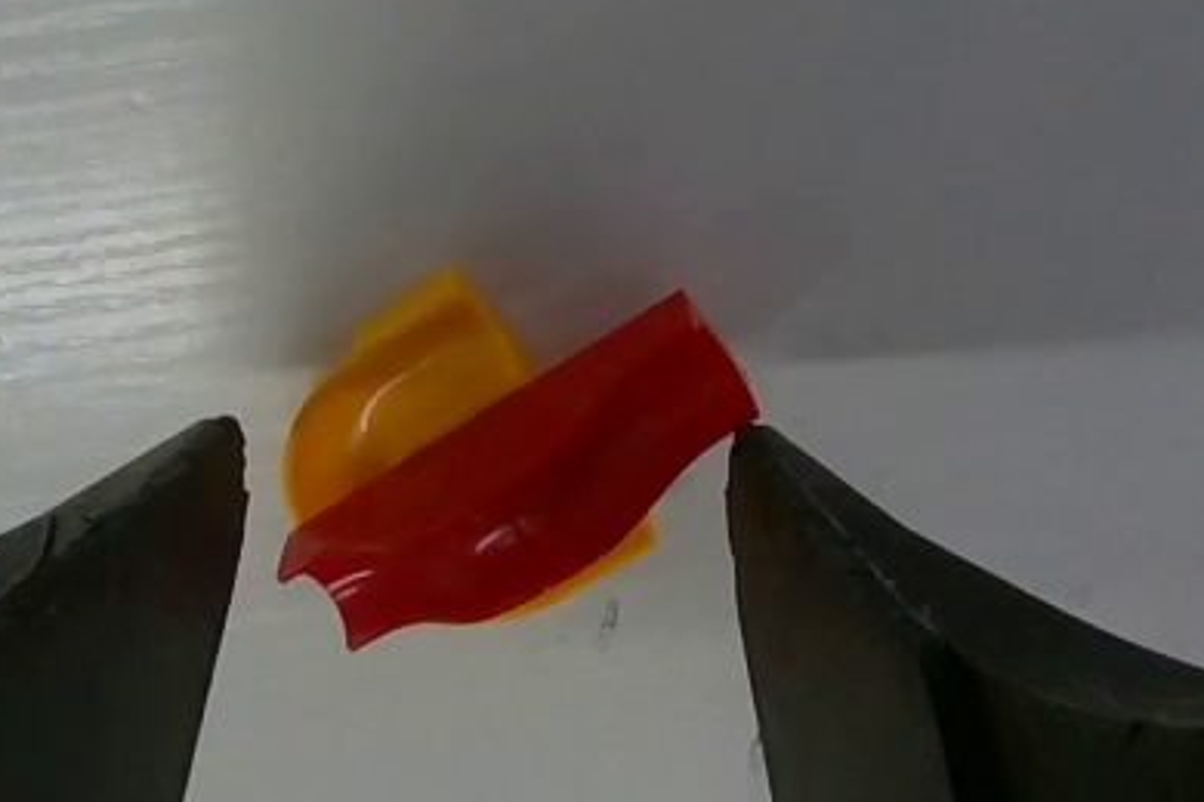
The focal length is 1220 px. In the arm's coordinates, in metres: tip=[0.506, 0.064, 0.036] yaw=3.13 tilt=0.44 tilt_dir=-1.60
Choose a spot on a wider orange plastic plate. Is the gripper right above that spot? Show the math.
Wider orange plastic plate: at (433, 356)
Going straight down, the gripper lands at: (480, 452)
Offset right in the image ≈ -0.007 m
Offset up in the image ≈ 0.007 m
Image right, in the arm's axes = (cos(yaw), sin(yaw)) = (cos(3.13), sin(3.13)) = (-1.000, 0.012)
Image up, in the arm's axes = (-sin(yaw), cos(yaw)) = (-0.012, -1.000)
Move = offset right · image right + offset up · image up = -0.007 · (-1.000, 0.012) + 0.007 · (-0.012, -1.000) = (0.007, -0.007) m
Target = tip + move = (0.506, 0.064) + (0.007, -0.007) = (0.513, 0.057) m
Length of the move = √(0.007² + (-0.007)²) = 0.010 m
Lined up (within 0.02 m)? 0.010 < 0.02, so yes
